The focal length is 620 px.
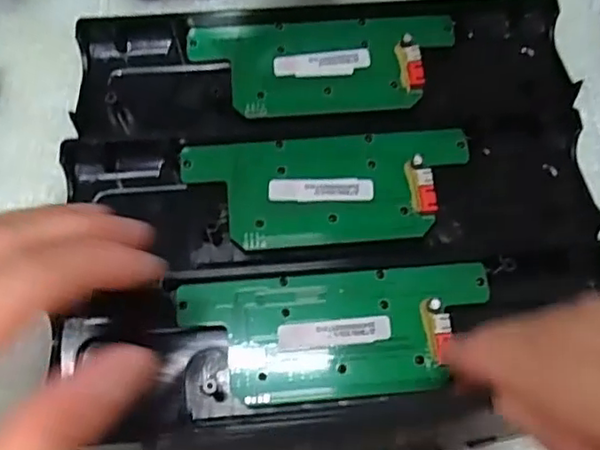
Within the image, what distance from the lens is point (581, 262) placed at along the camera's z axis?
0.283 m

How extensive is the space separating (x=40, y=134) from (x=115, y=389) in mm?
197

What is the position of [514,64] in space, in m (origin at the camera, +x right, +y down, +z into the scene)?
(0.113, -0.085, 0.326)

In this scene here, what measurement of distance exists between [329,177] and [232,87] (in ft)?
0.228

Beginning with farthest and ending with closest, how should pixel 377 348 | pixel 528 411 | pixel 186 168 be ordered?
pixel 186 168 > pixel 377 348 > pixel 528 411

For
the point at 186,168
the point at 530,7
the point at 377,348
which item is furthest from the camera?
the point at 530,7

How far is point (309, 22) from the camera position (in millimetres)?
329

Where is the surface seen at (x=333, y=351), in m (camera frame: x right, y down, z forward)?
(0.014, 0.055, 0.270)

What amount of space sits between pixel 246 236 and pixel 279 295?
0.031m

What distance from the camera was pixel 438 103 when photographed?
1.028 ft

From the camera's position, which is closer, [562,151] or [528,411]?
[528,411]

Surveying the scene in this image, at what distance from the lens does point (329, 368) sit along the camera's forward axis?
26.7cm

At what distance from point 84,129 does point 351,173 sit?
132 mm

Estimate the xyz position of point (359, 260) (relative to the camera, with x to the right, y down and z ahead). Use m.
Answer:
(0.028, 0.016, 0.286)

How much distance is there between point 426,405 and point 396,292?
0.054 m

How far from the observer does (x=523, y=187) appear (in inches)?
11.93

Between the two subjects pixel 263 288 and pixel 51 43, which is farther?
pixel 51 43

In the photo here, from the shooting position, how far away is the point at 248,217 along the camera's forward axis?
29.1cm

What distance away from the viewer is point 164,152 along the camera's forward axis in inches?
11.96

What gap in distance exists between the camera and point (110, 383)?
160mm

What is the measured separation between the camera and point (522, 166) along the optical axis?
307mm

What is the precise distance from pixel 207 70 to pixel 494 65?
0.492ft

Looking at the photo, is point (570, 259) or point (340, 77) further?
point (340, 77)
